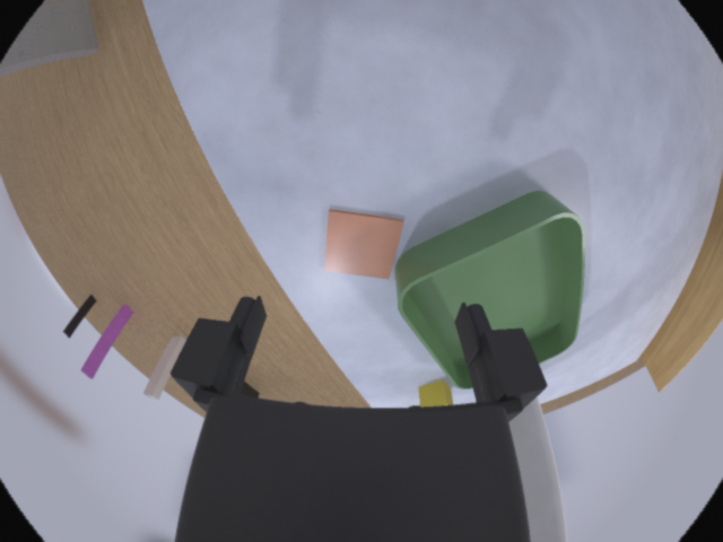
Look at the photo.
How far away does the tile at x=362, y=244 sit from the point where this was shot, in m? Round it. 0.20 metres
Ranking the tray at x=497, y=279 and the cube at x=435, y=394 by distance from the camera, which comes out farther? The cube
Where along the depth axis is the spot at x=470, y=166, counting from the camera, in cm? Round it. 16 centimetres
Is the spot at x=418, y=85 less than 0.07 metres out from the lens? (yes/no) No
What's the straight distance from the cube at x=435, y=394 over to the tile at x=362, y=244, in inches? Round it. 10 inches
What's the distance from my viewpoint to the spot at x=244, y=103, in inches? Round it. 5 inches
